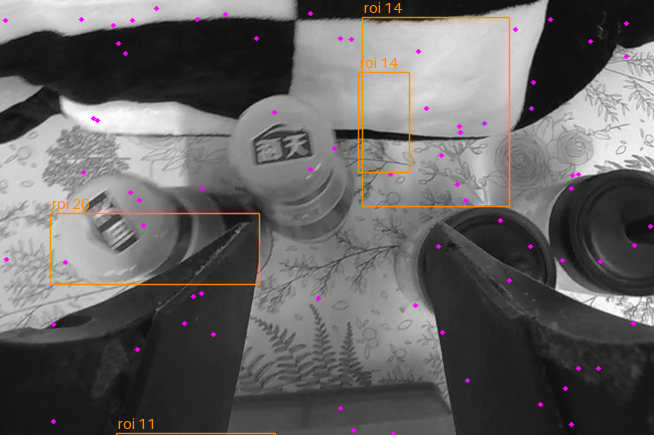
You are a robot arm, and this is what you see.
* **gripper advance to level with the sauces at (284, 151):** 0.018 metres
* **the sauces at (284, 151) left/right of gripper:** left
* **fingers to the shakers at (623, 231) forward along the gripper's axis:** 0.042 metres
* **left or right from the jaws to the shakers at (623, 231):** right
